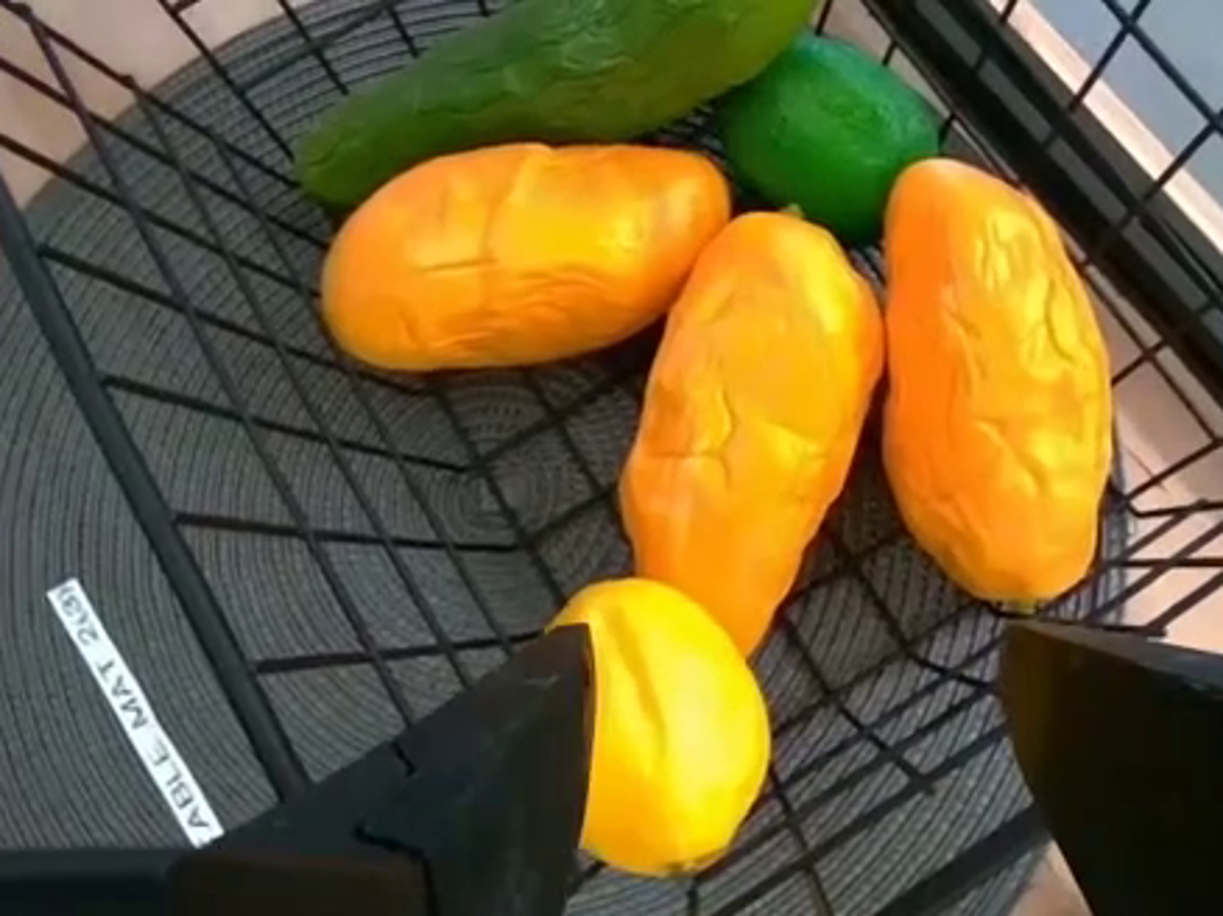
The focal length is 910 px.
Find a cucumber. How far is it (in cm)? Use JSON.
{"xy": [568, 71], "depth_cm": 23.7}
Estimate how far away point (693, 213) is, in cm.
24.5
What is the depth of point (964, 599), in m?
0.262
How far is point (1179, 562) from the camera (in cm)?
21.0
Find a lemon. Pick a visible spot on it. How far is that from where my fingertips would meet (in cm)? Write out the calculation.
Where the fingertips would meet: at (805, 659), depth ≈ 10.9 cm
Lemon: at (679, 749), depth ≈ 19.2 cm
Forward = object depth − fingertip depth = 19.2 − 10.9 = 8.3 cm
Right of the fingertips ≈ -1.8 cm
Down from the fingertips ≈ 3.3 cm
Total distance = √(forward² + right² + down²) = √(8.3² + (-1.8)² + 3.3²) = 9.1 cm
